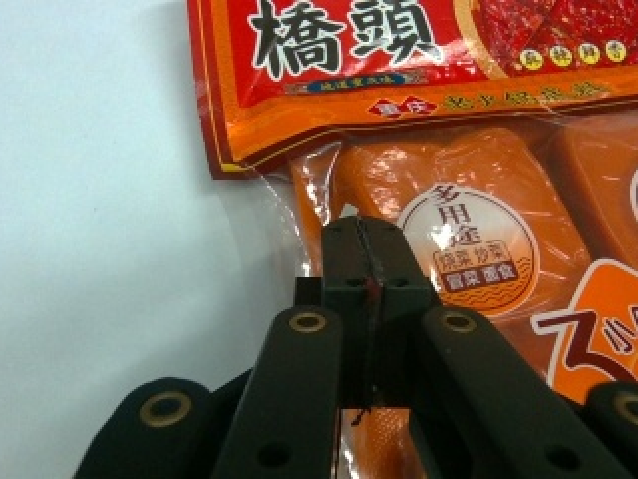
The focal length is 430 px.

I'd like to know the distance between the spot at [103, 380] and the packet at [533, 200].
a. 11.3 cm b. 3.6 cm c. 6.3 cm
a.
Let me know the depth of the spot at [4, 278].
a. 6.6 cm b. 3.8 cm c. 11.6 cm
c.
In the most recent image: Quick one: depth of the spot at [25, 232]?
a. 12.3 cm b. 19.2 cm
a.
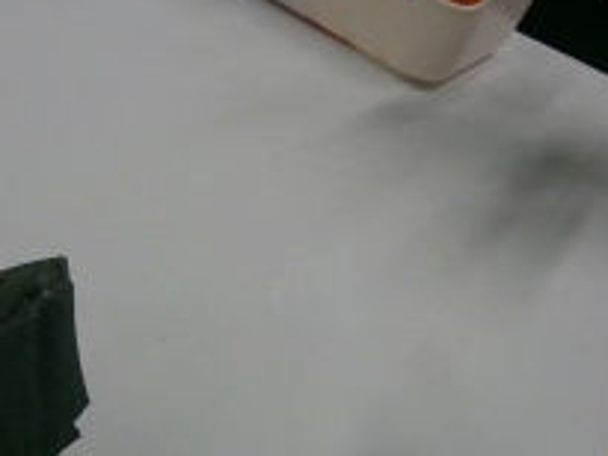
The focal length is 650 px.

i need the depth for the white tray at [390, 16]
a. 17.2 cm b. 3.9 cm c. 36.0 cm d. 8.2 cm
c.
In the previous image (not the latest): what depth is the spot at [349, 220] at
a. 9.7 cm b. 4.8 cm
a.
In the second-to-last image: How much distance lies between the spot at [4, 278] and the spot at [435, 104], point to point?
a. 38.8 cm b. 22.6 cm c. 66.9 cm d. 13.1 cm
d.
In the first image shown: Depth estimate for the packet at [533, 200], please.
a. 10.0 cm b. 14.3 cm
a.
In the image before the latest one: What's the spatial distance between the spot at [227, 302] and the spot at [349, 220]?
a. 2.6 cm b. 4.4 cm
b.
